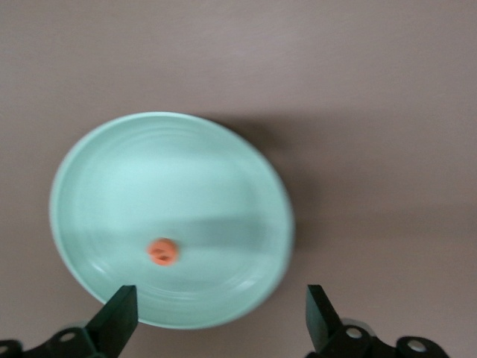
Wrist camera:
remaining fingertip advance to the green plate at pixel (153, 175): 0.091 m
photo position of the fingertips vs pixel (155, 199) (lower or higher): lower
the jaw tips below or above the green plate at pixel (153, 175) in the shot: below
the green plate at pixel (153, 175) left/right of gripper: left
